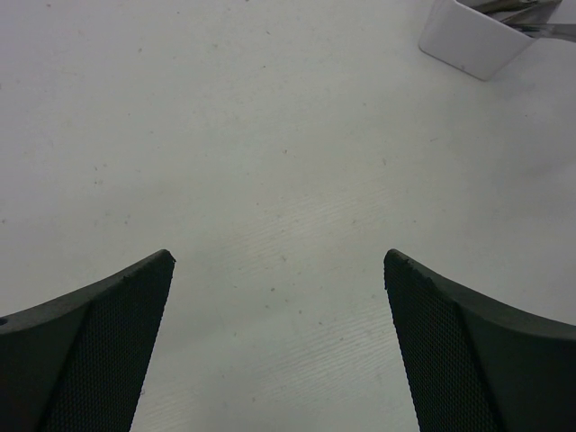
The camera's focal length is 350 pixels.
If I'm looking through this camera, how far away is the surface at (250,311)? The depth is 12.2 in.
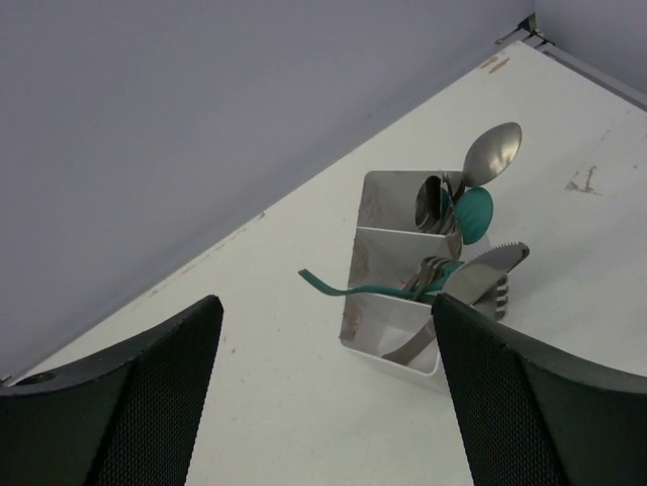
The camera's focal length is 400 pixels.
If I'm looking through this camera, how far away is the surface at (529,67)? The depth is 20.0 in.
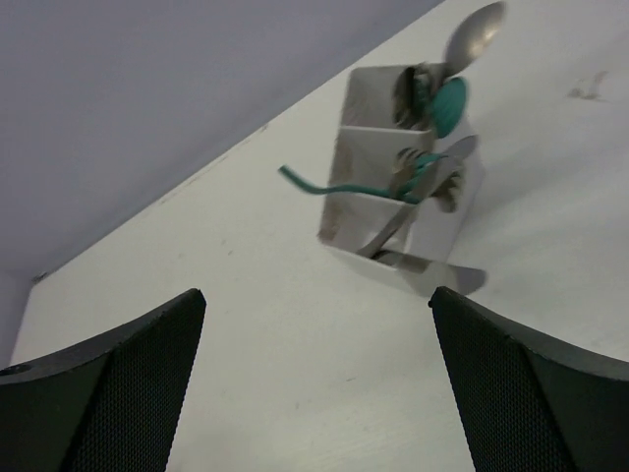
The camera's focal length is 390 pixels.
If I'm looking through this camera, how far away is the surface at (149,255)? The depth is 25.0 in.
